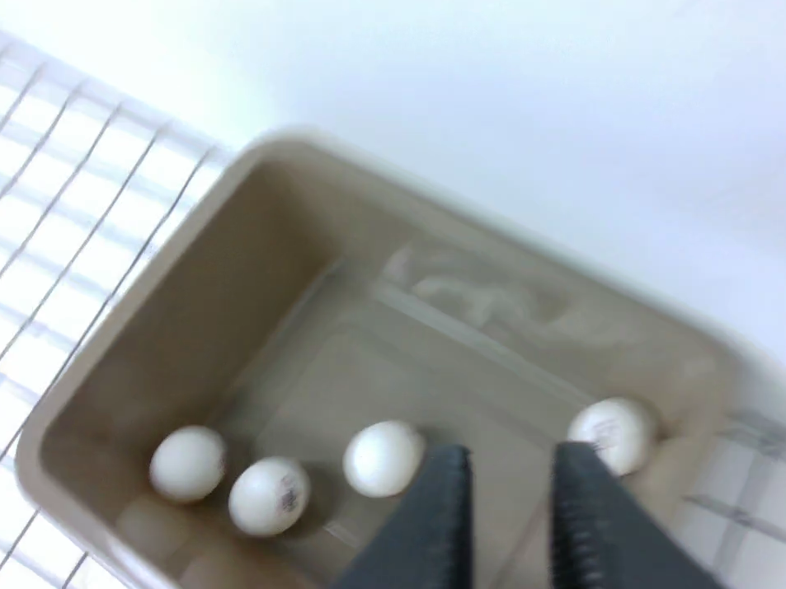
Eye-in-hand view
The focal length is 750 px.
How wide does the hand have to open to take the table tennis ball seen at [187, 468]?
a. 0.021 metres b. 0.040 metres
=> b
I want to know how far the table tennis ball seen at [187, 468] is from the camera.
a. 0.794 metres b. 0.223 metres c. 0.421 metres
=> c
